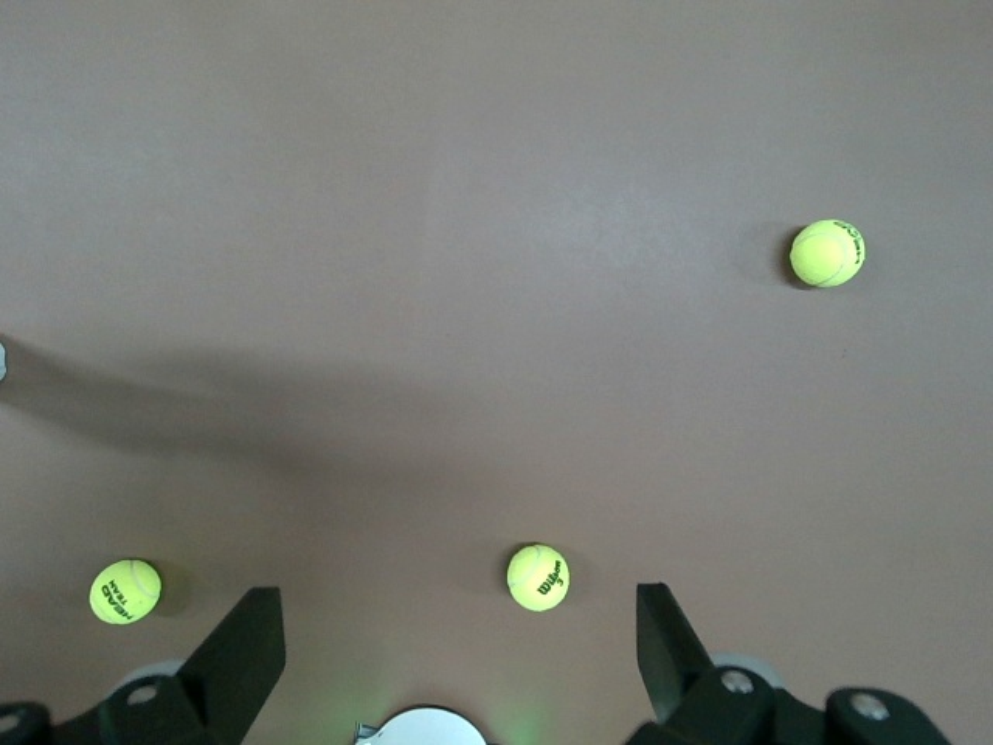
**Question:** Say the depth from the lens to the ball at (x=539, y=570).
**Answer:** 640 mm, roughly.

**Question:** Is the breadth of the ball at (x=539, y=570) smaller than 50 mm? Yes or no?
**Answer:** No

